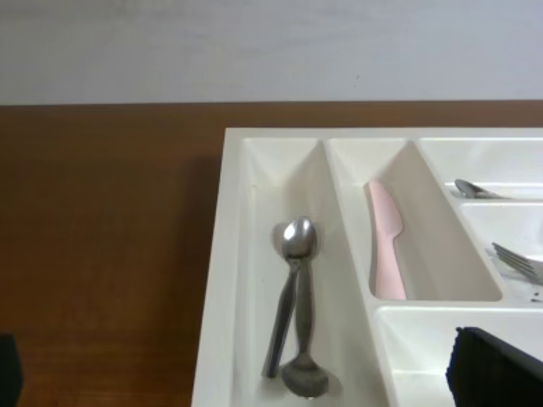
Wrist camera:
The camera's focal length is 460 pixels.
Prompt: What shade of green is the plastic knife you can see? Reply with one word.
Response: Pink

Prompt: How far off is point x=331, y=303 from the pale wall seen at x=237, y=10 in metres? Roughly is fine. Just the number.
Response: 0.39

Prompt: How far away does the pale wall seen at x=237, y=10 sit from the point where this was shot in metres? Roughly is fine. Just the number.
Response: 0.54

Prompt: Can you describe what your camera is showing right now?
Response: A white cutlery tray with metal spoons, a pink knife and a fork in its compartments sits on a dark brown wooden surface, with black gripper tips at the edges of the view.

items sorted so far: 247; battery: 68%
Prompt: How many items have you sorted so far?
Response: 247 items

Prompt: At what distance from the camera does point x=396, y=184 appear in metres? Roughly is fine. Just the number.
Response: 0.43

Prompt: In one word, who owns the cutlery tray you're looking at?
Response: Unknown

